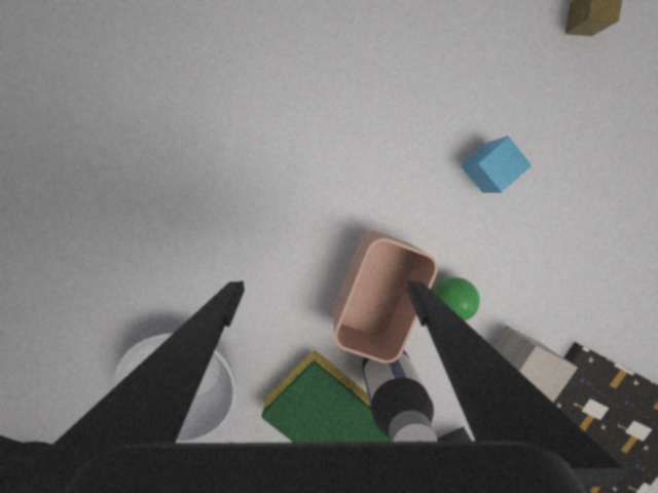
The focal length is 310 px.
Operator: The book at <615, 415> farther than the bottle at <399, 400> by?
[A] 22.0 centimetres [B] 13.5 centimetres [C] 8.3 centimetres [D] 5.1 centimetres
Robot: [C] 8.3 centimetres
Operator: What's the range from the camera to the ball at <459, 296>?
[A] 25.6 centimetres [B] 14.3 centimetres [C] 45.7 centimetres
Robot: [A] 25.6 centimetres
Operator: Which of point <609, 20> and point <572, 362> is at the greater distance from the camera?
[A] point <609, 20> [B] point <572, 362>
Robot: [B] point <572, 362>
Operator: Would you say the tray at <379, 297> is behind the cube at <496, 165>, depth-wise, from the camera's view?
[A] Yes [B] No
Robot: [A] Yes
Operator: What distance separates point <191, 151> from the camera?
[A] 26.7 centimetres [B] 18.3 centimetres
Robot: [A] 26.7 centimetres
